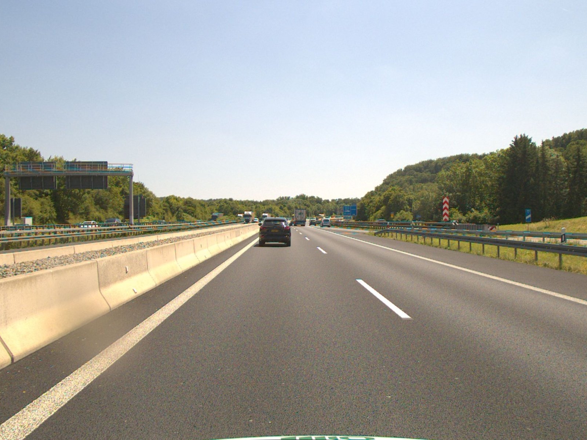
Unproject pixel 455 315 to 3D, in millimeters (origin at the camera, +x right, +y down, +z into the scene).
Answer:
(2569, 1450, 9407)

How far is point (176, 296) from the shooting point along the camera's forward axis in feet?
38.2

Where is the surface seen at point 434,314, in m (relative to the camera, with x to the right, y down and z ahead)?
(2.31, 1.47, 9.73)

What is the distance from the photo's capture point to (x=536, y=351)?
7005 mm

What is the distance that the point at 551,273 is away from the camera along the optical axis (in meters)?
17.4

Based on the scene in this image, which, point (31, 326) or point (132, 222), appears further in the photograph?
point (132, 222)

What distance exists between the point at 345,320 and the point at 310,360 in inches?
107

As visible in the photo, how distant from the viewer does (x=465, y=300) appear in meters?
11.4

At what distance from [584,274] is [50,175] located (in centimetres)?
7325

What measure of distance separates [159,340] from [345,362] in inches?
97.0

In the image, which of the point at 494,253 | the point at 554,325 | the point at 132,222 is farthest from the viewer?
the point at 132,222

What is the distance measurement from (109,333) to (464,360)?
459 cm

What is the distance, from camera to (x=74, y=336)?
7.69 m

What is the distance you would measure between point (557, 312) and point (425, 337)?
3.55 meters

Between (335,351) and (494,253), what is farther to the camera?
(494,253)

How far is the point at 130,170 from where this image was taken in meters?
78.1

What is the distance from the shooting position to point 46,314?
24.3 ft

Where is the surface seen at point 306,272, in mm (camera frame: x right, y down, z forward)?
(373, 1436, 16855)

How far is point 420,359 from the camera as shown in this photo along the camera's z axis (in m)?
6.43

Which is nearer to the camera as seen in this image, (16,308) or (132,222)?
(16,308)

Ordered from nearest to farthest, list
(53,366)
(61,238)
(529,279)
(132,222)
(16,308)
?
1. (53,366)
2. (16,308)
3. (529,279)
4. (61,238)
5. (132,222)

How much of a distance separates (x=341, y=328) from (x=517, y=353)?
2.38 meters

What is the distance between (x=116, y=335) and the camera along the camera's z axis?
25.3 ft
